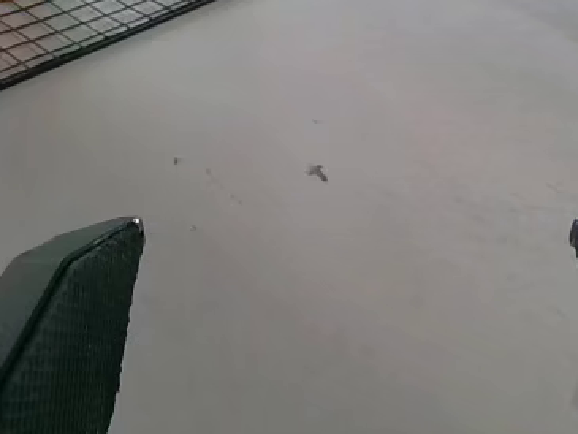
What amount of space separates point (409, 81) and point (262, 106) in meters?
0.071

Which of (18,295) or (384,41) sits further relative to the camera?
(384,41)

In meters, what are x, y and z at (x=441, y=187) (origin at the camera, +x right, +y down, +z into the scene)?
(0.055, -0.011, 0.224)

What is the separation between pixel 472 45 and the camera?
300 mm

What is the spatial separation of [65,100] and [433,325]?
5.88 inches

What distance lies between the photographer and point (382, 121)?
247mm

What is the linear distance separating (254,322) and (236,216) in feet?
0.132

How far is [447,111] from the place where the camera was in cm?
25.8

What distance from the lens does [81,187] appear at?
0.197 metres

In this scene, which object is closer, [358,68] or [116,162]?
[116,162]

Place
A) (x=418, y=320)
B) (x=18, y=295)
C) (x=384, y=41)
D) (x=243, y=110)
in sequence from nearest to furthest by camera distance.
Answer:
(x=18, y=295) → (x=418, y=320) → (x=243, y=110) → (x=384, y=41)

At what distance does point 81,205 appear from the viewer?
192 mm

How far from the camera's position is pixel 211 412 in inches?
5.93

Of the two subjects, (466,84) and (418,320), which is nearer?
(418,320)

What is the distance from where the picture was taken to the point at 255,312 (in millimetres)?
175

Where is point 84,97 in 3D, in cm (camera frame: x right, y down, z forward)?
(-7.5, -4.4, 22.9)

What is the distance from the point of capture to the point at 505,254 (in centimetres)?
20.6

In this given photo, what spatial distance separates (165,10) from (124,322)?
8.44 inches

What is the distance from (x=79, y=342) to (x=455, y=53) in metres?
0.257

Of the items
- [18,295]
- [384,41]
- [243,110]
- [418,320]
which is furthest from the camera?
[384,41]

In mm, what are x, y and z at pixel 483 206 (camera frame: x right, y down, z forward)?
(69, -4, 221)

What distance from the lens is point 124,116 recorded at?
0.736 feet

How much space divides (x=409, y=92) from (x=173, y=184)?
0.375 feet
